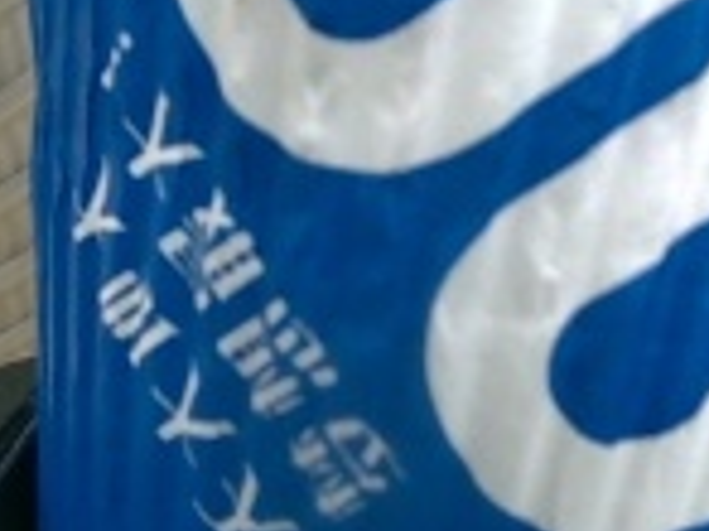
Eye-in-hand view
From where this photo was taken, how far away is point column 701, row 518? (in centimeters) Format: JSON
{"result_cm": 5.3}
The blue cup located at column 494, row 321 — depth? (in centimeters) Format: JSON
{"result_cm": 5.1}
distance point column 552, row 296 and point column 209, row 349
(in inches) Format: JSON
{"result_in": 0.7}
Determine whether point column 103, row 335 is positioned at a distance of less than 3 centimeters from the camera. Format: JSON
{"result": false}
